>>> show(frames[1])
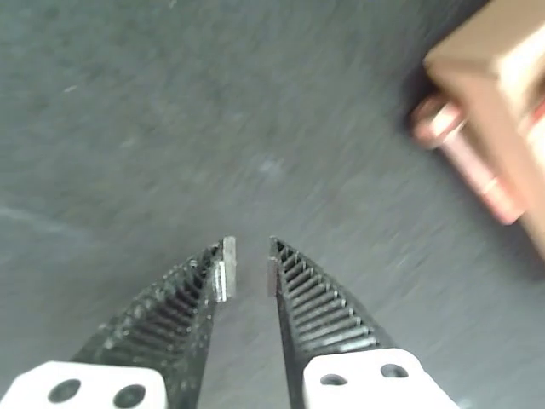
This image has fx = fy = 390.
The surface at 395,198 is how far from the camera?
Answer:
6 in.
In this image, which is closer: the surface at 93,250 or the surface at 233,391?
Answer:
The surface at 93,250.
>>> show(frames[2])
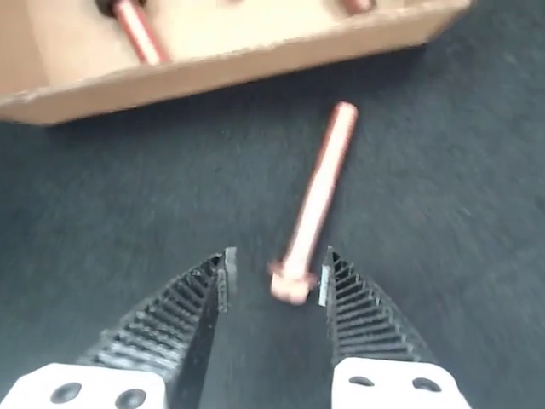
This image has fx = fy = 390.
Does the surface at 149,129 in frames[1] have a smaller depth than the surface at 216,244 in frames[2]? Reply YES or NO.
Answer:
YES.
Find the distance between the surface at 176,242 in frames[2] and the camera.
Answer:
6 in.
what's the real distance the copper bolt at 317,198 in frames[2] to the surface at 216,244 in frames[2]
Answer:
2 in.
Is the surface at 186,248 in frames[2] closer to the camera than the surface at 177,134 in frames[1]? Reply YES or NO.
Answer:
NO.
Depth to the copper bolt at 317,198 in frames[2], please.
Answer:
6 in.
